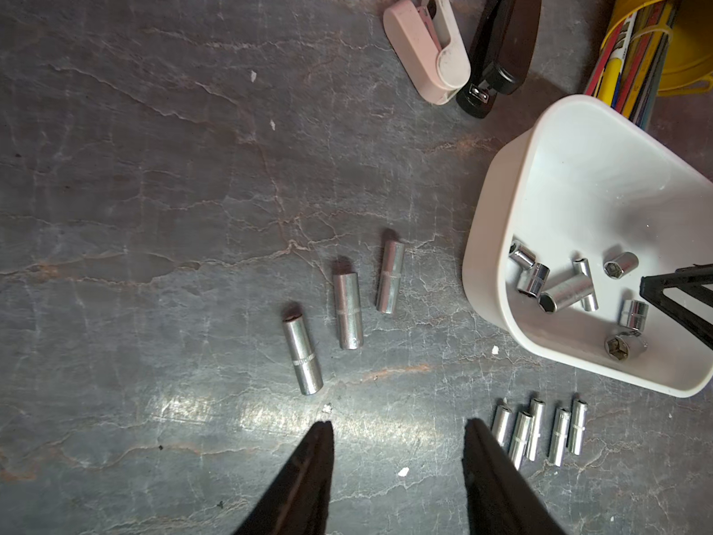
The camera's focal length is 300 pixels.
Suppose the image is a map with north at the top. Is the black stapler at (504, 41) north of the short socket at (621, 266)?
A. no
B. yes
Answer: B
If the image is revealed gradually from the bottom up, which of the short socket at (621, 266) or the pink-white clip at (422, 33) appears last?
A. the short socket
B. the pink-white clip
Answer: B
For someone standing behind the camera and facing the same way, is the short socket at (621, 266) to their left or right of the pink-white clip at (422, 33)?
A. left
B. right
Answer: B
If the wrist camera rolled 180 degrees about its lens axis, on which side of the pink-white clip at (422, 33) would the short socket at (621, 266) appear, right or left?
A. left
B. right
Answer: A
A stop to keep the black stapler at (504, 41) from being dragged toward the gripper should go on which side of the black stapler at (504, 41), left or right, in the camera's view?
A. right
B. left
Answer: B
